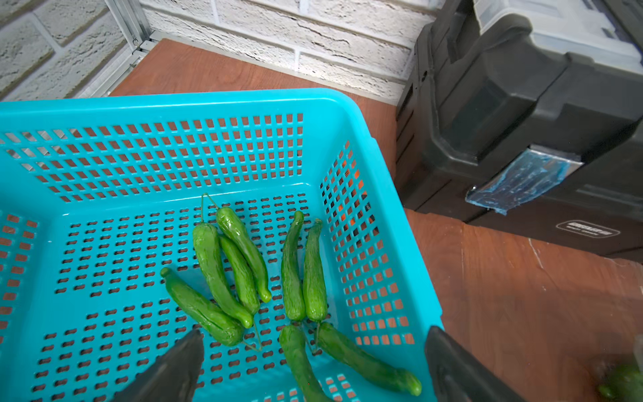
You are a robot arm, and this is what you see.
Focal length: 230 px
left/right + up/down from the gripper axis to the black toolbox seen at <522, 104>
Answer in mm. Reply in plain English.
The sideways and vertical offset from the gripper's axis to the black toolbox seen at <522, 104> is 140 millimeters right and 77 millimeters up.
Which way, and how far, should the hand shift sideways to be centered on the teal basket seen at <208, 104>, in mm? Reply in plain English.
The arm's lateral step to align the jaws with the teal basket seen at <208, 104> is 94 millimeters left.
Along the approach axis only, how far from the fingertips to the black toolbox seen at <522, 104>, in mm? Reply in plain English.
Along the tool axis, the black toolbox seen at <522, 104> sits beyond the tool tip by 104 millimeters.
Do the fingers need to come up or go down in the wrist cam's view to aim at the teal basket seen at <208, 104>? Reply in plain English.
From the wrist cam's viewpoint, getting the tool on the teal basket seen at <208, 104> means going up.
